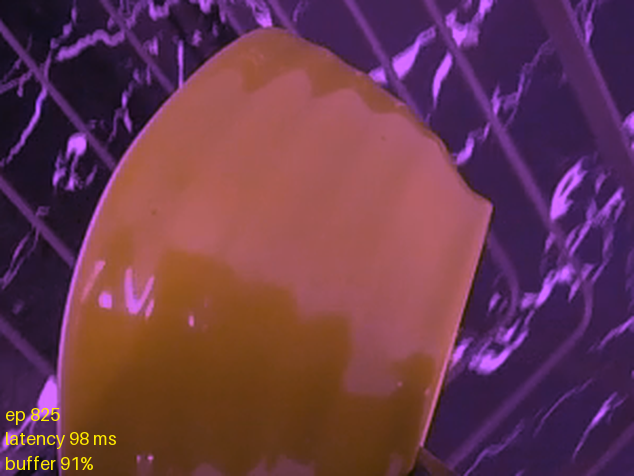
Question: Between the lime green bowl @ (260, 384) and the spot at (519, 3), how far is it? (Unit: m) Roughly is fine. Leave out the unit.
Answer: 0.29

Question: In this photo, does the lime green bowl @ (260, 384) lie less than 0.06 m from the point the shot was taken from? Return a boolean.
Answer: False

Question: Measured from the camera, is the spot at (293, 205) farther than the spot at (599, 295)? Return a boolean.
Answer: False

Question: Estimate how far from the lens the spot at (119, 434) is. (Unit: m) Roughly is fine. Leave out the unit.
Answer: 0.11

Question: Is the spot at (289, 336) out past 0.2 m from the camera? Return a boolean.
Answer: False

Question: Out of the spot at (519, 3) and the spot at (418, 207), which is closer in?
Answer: spot at (418, 207)

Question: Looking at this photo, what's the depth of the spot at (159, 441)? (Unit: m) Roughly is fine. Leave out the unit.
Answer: 0.11

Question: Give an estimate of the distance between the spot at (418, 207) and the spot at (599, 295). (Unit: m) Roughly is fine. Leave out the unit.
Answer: 0.30

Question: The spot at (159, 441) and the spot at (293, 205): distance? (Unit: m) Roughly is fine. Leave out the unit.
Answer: 0.04

